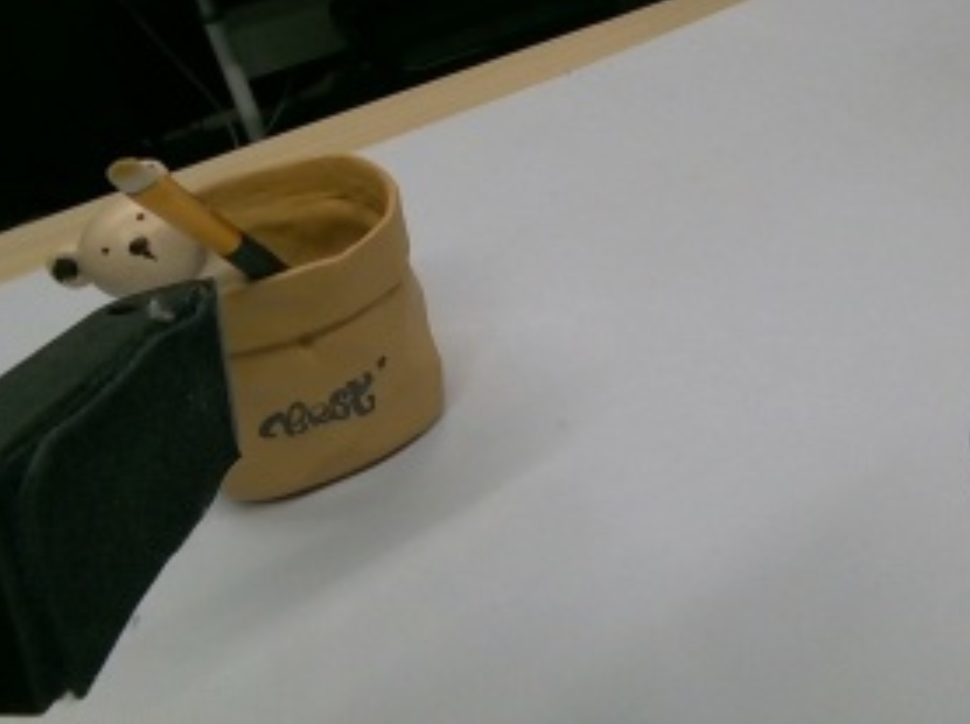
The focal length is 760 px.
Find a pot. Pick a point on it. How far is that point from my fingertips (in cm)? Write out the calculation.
Where the fingertips would meet: at (621, 318), depth ≈ 11.2 cm
Pot: at (327, 334), depth ≈ 20.1 cm
Ahead = object depth - fingertip depth = 20.1 - 11.2 = 8.9 cm
Right of the fingertips ≈ -7.0 cm
Down from the fingertips ≈ 0.6 cm
Total distance = √(ahead² + right² + down²) = √(8.9² + (-7.0)² + 0.6²) = 11.3 cm
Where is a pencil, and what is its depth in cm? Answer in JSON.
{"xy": [187, 215], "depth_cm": 15.2}
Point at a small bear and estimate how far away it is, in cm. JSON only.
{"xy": [134, 250], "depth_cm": 16.9}
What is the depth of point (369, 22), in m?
1.224
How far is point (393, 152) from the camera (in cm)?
40.0
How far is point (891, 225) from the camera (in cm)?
30.3
